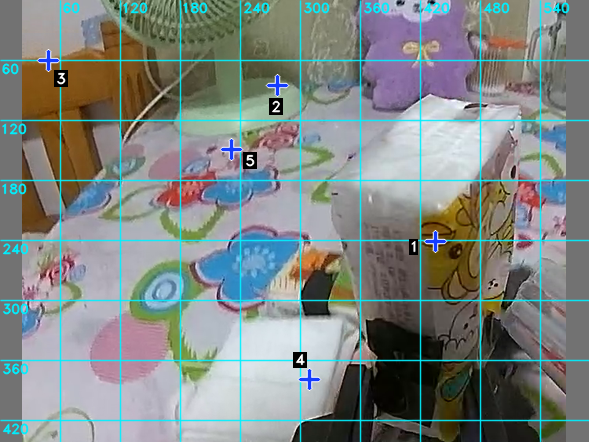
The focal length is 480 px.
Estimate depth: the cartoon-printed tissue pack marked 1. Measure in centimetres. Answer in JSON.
{"answer_cm": 7.6}
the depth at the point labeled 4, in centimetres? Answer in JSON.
{"answer_cm": 20.7}
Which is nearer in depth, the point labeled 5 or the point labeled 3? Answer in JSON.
{"answer": "point labeled 5"}
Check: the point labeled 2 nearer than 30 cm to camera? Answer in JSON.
{"answer": false}
